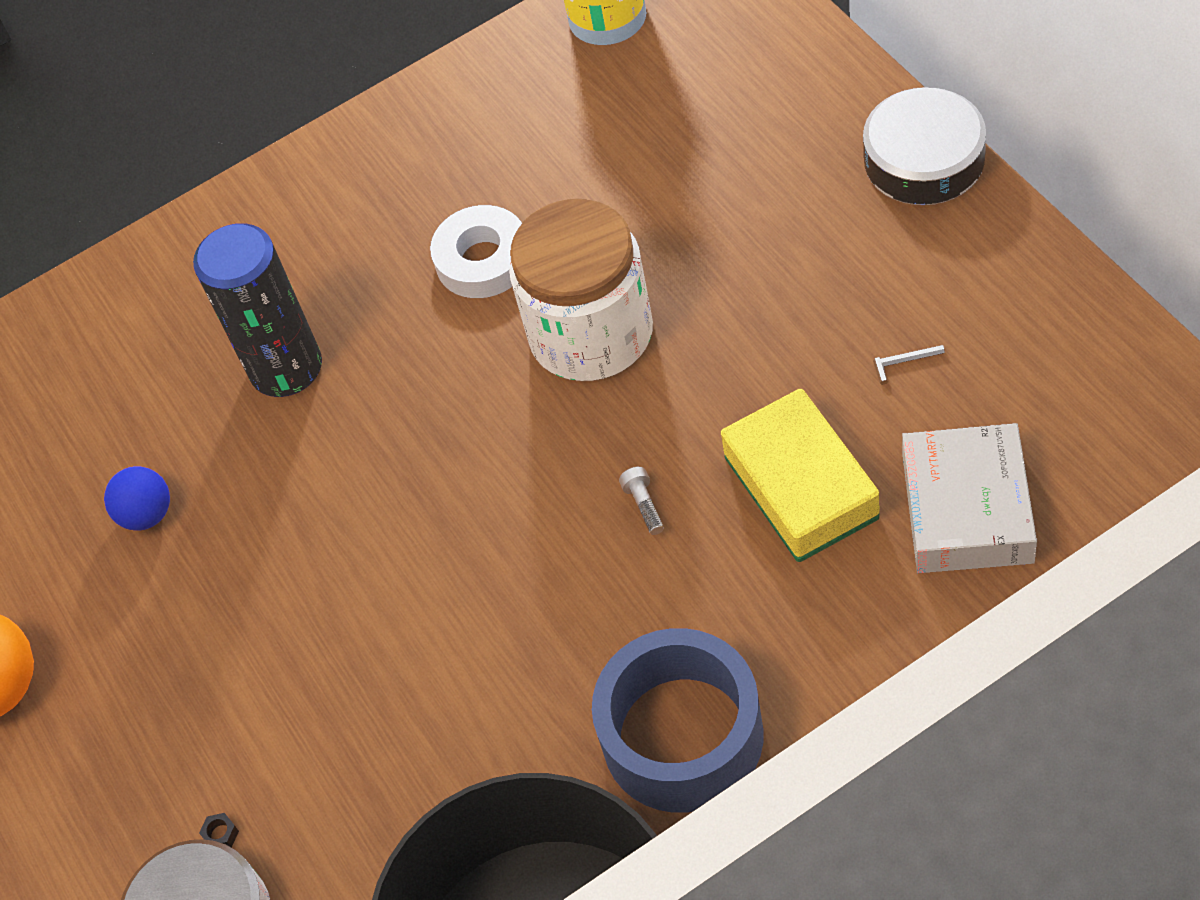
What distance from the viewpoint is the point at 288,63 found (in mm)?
2776

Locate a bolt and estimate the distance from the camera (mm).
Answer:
[637, 487], 1281 mm

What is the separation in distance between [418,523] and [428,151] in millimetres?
322

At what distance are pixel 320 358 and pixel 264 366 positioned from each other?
2.02 inches

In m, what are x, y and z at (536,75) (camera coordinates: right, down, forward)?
(-0.048, -0.285, 1.505)

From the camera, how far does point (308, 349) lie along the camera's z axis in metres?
1.353

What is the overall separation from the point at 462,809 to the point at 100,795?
0.870 ft

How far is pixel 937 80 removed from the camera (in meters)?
1.736

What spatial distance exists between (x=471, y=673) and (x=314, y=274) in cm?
35.1

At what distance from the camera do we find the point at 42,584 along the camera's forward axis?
4.330 feet

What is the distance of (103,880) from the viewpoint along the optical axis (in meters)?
1.200

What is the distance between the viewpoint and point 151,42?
9.304 feet

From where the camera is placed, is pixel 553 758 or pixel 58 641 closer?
pixel 553 758

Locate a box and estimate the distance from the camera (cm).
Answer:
(968, 498), 122.6 cm

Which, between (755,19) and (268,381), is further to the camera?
(755,19)

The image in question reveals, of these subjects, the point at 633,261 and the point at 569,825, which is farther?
the point at 633,261

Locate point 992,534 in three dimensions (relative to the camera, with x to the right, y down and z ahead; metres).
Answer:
(0.240, 0.052, 1.211)

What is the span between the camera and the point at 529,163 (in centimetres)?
145.9

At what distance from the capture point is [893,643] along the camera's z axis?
1213mm
